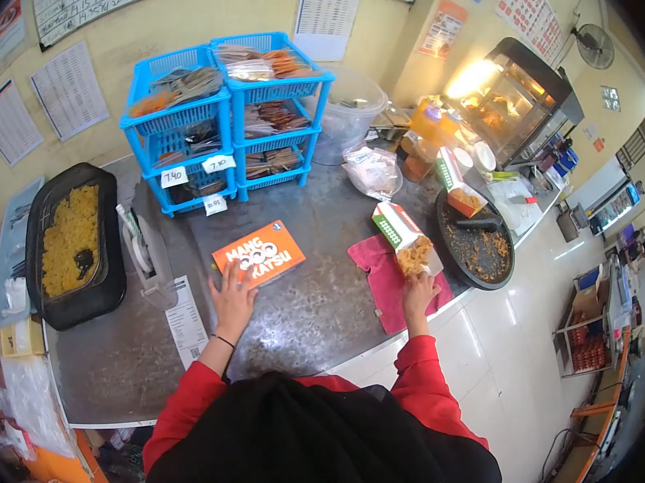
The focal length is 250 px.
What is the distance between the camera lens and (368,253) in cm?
63.4

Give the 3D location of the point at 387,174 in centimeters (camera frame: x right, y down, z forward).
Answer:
(19.4, -19.8, 70.4)

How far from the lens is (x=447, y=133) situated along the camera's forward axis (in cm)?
71.1

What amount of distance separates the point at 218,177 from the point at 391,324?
0.602 meters

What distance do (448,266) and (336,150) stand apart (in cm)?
48.7

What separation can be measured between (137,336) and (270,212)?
0.455 metres

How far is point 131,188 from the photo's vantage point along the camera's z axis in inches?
21.78

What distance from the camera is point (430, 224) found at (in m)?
0.742

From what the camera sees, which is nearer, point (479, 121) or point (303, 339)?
point (303, 339)

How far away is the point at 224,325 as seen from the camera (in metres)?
0.424

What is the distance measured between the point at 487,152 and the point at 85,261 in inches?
54.60

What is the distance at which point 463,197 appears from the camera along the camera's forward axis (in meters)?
0.705

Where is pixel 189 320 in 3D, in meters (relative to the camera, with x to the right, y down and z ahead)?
(-0.289, 0.175, 0.469)

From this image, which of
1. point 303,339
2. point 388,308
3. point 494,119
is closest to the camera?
point 303,339

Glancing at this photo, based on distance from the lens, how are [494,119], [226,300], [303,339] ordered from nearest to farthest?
[226,300] → [303,339] → [494,119]

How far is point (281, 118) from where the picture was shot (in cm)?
51.9

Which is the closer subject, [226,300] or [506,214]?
[226,300]

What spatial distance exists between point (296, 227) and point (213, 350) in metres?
0.355

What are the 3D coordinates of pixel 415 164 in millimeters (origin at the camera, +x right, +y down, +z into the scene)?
(323, -263, 788)

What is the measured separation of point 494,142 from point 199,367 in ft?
4.075

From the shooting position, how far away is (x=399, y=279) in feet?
2.049

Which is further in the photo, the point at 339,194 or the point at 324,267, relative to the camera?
the point at 339,194

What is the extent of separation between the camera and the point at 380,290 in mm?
602
